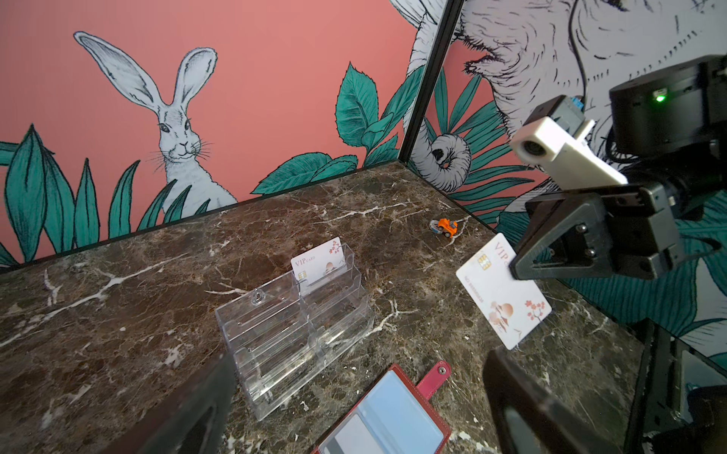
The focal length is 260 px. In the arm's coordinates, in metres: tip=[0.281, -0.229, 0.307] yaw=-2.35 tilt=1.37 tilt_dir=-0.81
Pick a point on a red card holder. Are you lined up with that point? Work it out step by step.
Red card holder: pixel (422, 391)
Going straight down, the gripper lands: below the picture
Gap right in the picture ≈ 0.148 m
Gap up in the picture ≈ 0.101 m
Picture right, in the arm's axes = (cos(yaw), sin(yaw)) = (cos(-2.35), sin(-2.35)) = (-0.703, -0.711)
Picture up, in the arm's axes = (-sin(yaw), cos(yaw)) = (0.711, -0.703)
Move = gap right × picture right + gap up × picture up = 0.148 × (-0.703, -0.711) + 0.101 × (0.711, -0.703) = (-0.032, -0.176) m
Target = tip + move = (0.281, -0.229) + (-0.032, -0.176) = (0.249, -0.405) m
Length of the move = √((-0.032)² + (-0.176)²) = 0.179 m
Lined up (within 0.02 m)? 0.179 ≥ 0.02, so no
